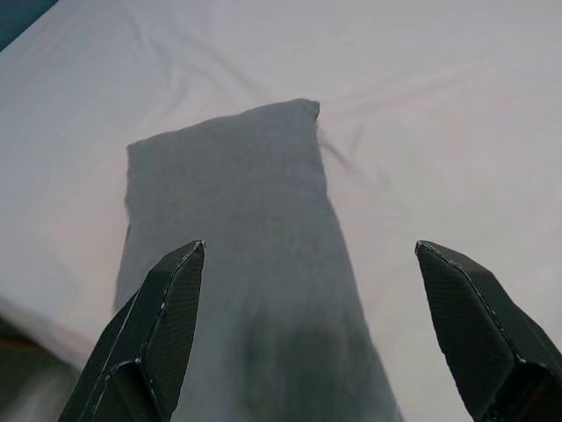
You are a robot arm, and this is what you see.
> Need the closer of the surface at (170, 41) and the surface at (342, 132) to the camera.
The surface at (342, 132)
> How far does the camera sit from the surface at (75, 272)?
Approx. 0.470 meters
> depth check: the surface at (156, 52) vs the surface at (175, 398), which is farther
The surface at (156, 52)
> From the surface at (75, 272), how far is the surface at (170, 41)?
Approx. 0.541 meters
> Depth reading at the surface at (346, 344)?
Approx. 0.272 meters
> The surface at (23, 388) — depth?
Approx. 0.582 meters
